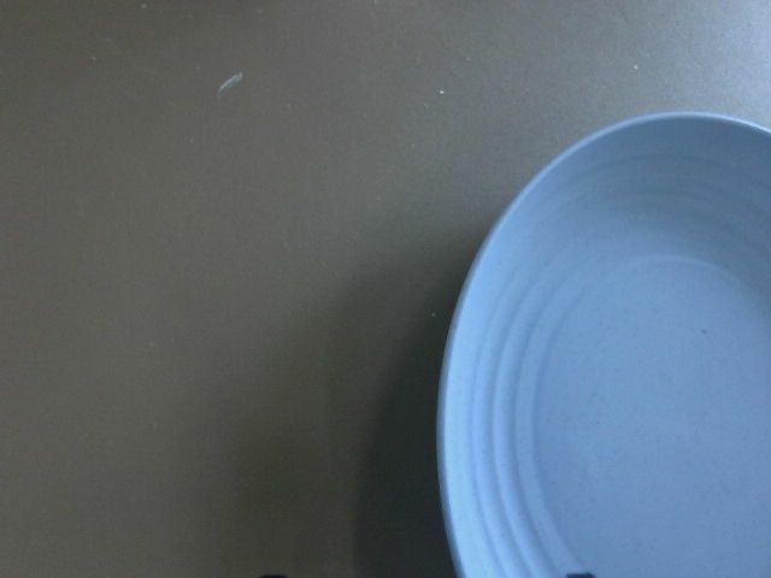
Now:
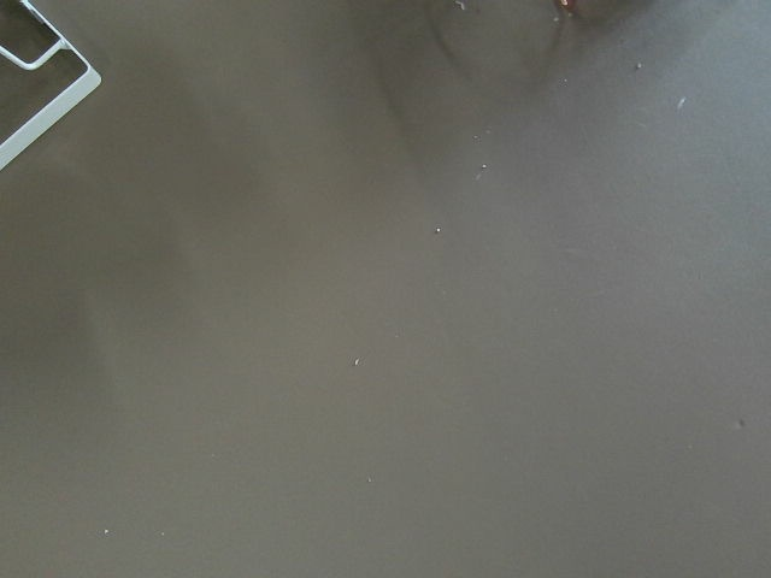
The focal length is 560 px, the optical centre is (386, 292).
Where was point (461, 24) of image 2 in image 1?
out of view
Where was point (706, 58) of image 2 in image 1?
[304, 22]
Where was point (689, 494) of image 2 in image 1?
out of view
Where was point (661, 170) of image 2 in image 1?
[142, 195]
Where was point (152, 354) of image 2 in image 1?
out of view
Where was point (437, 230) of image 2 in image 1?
out of view
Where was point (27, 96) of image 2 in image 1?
out of view
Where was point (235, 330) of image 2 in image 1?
out of view
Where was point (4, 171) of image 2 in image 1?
out of view
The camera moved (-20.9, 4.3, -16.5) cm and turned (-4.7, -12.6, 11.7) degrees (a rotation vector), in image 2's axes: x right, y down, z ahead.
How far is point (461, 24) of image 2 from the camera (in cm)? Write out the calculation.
Same point in image 1: out of view, so can't triangulate
Depth by eye ~ 34.9 cm
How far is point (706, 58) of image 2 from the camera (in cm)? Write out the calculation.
Same point in image 1: (304, 22)
Lens distortion: small
With the camera's turn undone = (304, 22) rotated by (4.7, 12.6, -11.7) degrees = (367, -21)
Parallax in x = 367 - 706 = -339 px
Pixels from centre = 367 - 386 = -19 px
Depth = (focal length * move right - pixels from centre * move ahead) / parallax = (560 * (-20.9) - (-19) * (-16.5)) / (-339) = (-11704 - 313.5) / (-339) = -12017.5 / (-339) = 35.4 cm
